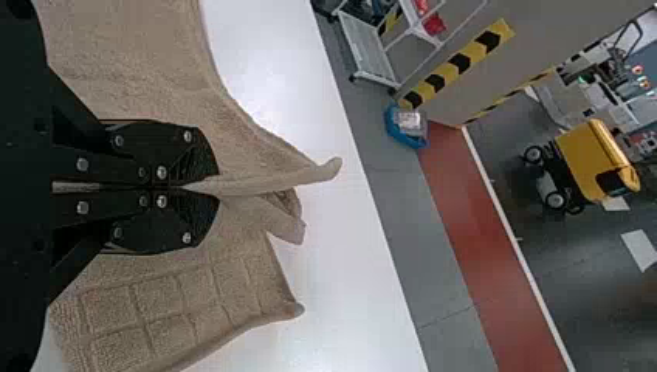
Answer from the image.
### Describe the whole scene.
A black gripper is over a white tabletop, with a beige cloth beneath it and a fold of the cloth at its tips. Beyond the table is a grey floor with a red strip and a white line, along with a blue container and a white rack. Further back there is a yellow machine on black wheels and some other equipment.

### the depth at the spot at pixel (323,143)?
approximately 44.4 cm

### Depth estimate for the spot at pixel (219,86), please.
approximately 35.1 cm

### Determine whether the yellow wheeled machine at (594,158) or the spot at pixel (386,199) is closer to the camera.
the spot at pixel (386,199)

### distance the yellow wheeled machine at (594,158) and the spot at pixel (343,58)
approximately 267.7 cm

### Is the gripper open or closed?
Closed, pinching some fabric

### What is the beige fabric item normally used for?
Drying or wiping things

